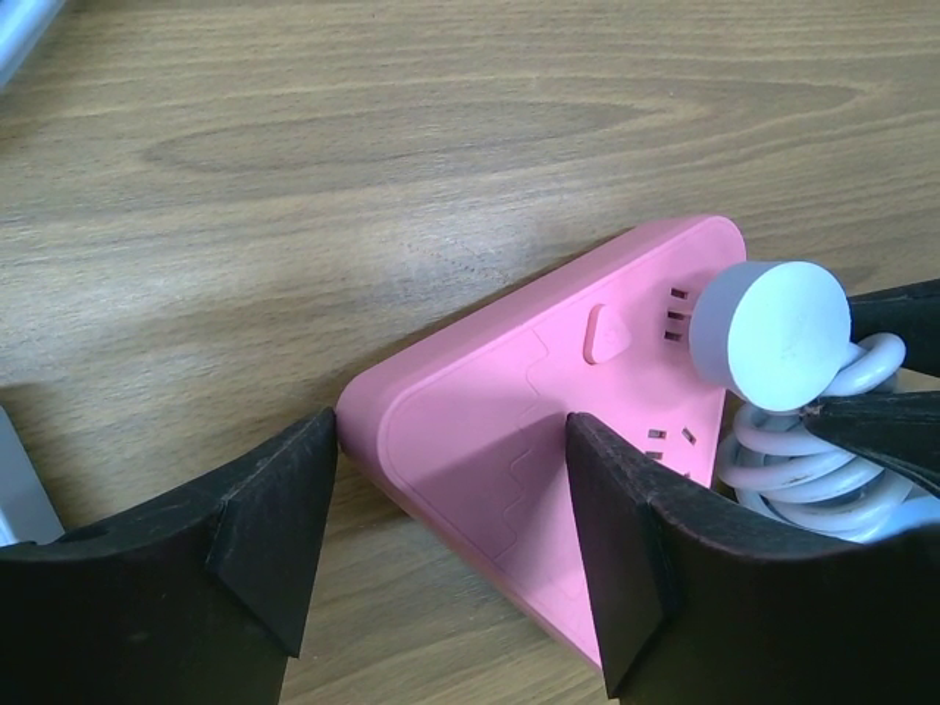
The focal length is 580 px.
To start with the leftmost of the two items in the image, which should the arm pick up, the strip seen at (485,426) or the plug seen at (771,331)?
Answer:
The strip
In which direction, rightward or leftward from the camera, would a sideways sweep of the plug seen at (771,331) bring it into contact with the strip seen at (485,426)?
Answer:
Leftward
